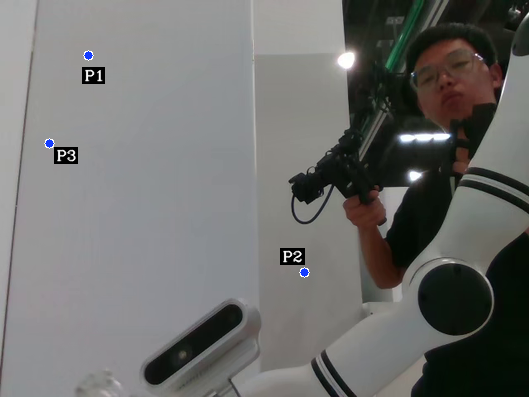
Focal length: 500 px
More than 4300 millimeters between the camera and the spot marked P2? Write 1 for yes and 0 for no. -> 0
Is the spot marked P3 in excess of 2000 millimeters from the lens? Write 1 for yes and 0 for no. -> 0
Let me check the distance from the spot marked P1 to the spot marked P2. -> About 1322 millimeters
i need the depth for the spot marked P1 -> About 921 millimeters
